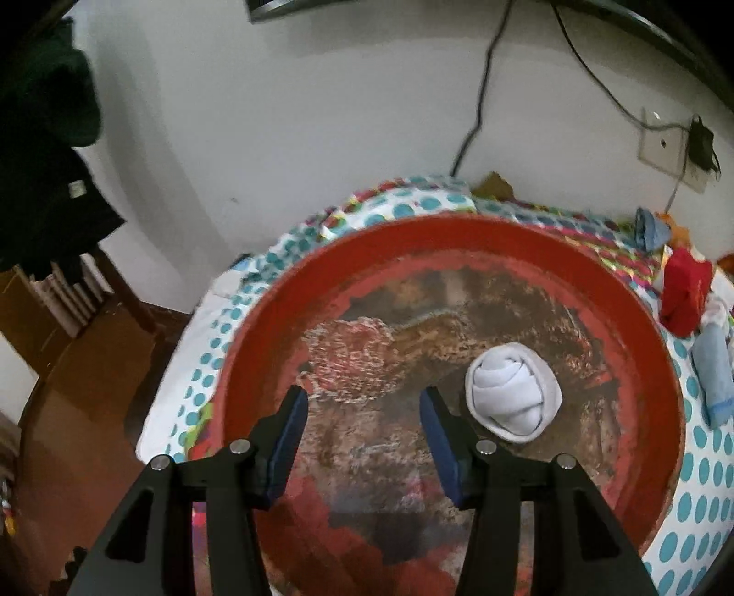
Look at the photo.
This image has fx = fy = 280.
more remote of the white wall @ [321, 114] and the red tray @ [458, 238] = the white wall
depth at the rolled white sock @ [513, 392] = 12.7 cm
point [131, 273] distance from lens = 105.9 cm
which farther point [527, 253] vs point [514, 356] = point [527, 253]
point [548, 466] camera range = 6.5 cm
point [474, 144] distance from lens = 31.7 cm
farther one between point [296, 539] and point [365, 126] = point [365, 126]
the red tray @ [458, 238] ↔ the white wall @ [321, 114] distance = 29.6 cm
